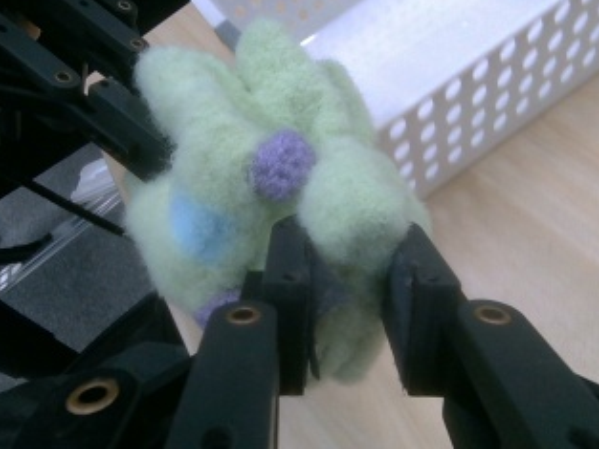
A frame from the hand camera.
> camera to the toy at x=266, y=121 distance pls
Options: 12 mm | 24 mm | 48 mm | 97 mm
97 mm
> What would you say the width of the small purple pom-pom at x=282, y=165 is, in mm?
11 mm
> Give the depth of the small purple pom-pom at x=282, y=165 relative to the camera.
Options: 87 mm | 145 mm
87 mm
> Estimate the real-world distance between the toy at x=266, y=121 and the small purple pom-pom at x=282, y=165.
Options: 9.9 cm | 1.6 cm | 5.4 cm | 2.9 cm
1.6 cm
